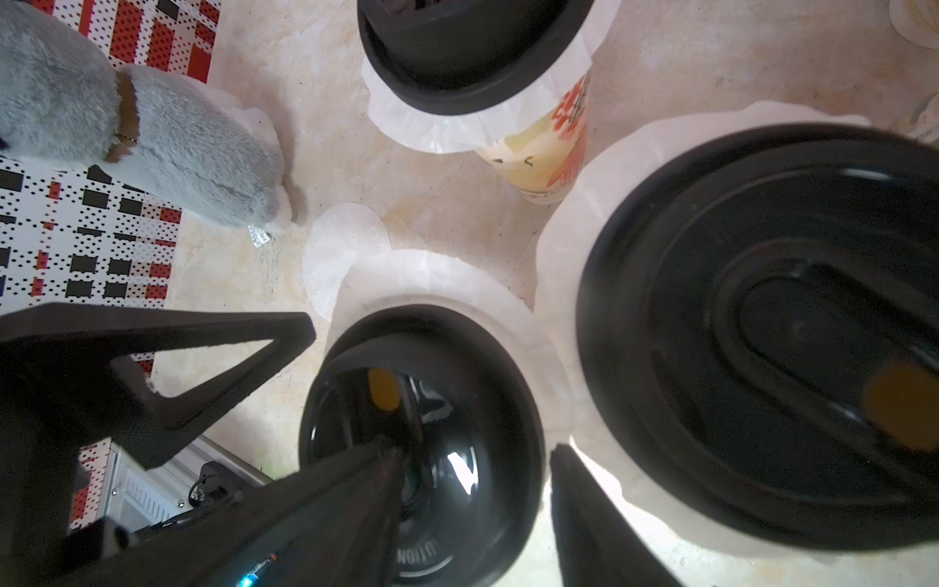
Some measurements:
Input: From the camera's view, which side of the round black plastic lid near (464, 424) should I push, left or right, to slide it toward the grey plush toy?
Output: right
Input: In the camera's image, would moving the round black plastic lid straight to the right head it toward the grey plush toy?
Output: no
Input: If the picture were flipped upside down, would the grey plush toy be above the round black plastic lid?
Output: no
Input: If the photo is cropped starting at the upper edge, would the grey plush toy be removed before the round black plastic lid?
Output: yes
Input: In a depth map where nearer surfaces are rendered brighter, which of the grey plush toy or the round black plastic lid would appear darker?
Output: the grey plush toy
